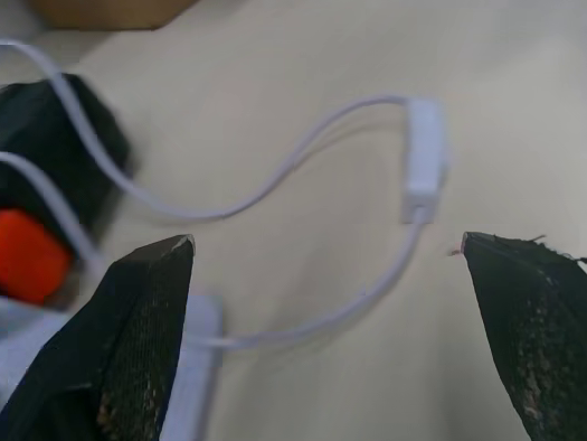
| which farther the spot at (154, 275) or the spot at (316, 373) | the spot at (316, 373) |
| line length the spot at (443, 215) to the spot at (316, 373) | 9 cm |
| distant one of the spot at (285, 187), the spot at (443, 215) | the spot at (285, 187) |
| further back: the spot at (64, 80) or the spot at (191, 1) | the spot at (191, 1) |
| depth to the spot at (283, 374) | 16 cm |
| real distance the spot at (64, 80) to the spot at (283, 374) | 20 cm |
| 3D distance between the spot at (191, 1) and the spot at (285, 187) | 32 cm |
